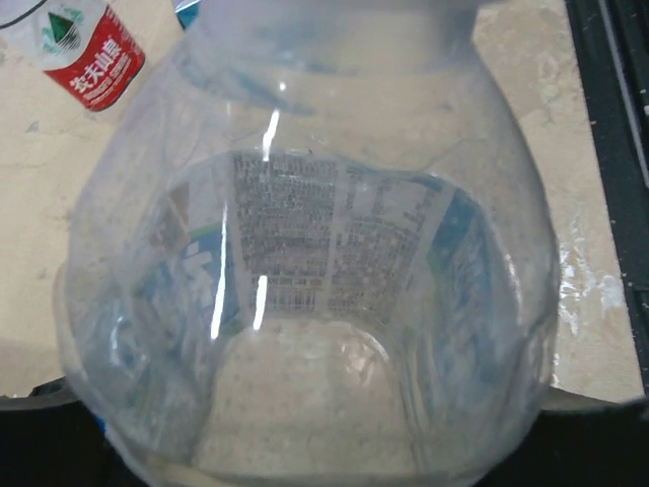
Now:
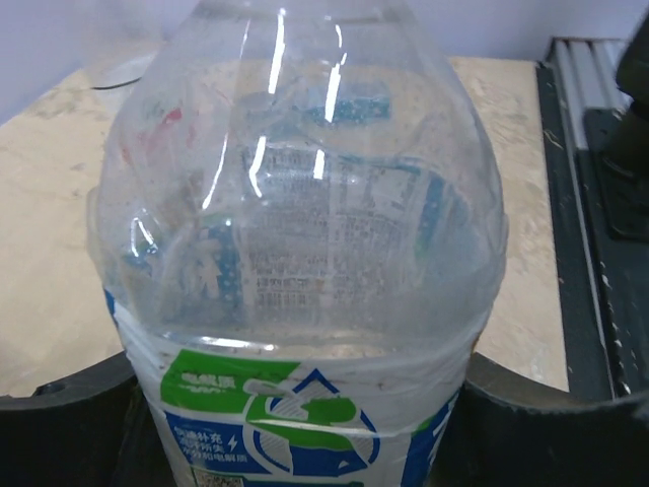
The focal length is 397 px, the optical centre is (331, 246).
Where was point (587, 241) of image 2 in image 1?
[621, 67]
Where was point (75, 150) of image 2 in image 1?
[23, 108]
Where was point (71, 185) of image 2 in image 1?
[34, 149]
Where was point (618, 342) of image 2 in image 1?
out of view
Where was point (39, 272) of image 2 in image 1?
[38, 251]
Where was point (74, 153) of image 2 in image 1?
[23, 112]
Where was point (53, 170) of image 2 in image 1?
[9, 138]
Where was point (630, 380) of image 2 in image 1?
out of view
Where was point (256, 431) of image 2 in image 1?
out of view
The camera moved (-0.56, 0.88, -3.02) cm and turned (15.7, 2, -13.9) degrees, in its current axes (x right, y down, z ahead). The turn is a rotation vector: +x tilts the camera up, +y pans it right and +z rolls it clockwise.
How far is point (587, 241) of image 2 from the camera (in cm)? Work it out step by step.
Same point in image 1: (621, 67)
Lens distortion: small
With the camera's turn undone = (621, 67) rotated by (-15.7, -2, 13.9) degrees = (604, 253)
Disparity in x = 604 − 587 = 17 px
Pixels from centre = 604 − 331 = 273 px
Depth = (focal length × move right − pixels from centre × move ahead) / disparity = (397 × (-0.56) − 273 × (-3.02)) / 17 = (-222.32 − (-824.46)) / 17 = 602.14 / 17 = 35.4 cm
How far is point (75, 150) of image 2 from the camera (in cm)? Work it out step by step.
Same point in image 1: (23, 108)
Lens distortion: small
With the camera's turn undone = (23, 108) rotated by (-15.7, -2, 13.9) degrees = (53, 153)
Disparity in x = 53 − 75 = -22 px
Pixels from centre = 53 − 331 = -278 px
Depth = (focal length × move right − pixels from centre × move ahead) / disparity = (397 × (-0.56) − (-278) × (-3.02)) / (-22) = (-222.32 − 839.56) / (-22) = -1061.88 / (-22) = 48.3 cm
